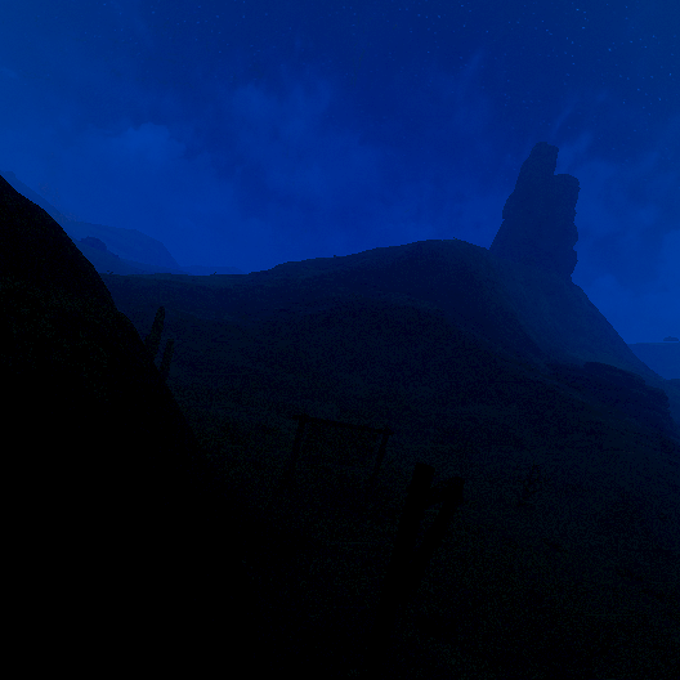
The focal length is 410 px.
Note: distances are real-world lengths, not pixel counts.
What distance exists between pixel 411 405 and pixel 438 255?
3107 centimetres

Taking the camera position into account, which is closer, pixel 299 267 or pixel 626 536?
pixel 626 536

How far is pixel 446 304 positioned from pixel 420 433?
24.5 metres

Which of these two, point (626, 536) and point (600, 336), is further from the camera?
point (600, 336)

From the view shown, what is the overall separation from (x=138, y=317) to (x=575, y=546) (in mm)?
35674

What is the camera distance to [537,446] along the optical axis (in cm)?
2545

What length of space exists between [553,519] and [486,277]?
42.9 meters

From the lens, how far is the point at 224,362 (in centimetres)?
3007

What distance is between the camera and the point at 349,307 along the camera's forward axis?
39.0 meters

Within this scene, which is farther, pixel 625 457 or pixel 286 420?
pixel 625 457

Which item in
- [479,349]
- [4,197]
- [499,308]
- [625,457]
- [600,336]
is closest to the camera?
[4,197]

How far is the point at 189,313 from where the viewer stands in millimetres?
40720

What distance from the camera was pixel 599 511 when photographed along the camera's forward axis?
59.6ft

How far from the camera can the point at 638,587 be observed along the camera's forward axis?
1121 centimetres

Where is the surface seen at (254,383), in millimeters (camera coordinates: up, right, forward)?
(-2970, -5913, 27924)

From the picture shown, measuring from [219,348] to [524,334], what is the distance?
35754 mm

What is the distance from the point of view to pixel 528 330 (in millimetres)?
55869

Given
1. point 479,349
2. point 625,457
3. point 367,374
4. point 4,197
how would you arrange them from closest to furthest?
point 4,197
point 625,457
point 367,374
point 479,349

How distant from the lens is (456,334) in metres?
37.3

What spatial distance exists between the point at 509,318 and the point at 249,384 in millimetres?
35102

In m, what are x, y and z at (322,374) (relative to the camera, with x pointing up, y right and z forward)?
(-2.63, -1.37, 31.44)

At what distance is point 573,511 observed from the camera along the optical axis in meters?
17.6

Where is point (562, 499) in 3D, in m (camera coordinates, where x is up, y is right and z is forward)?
(-7.32, 10.17, 19.01)
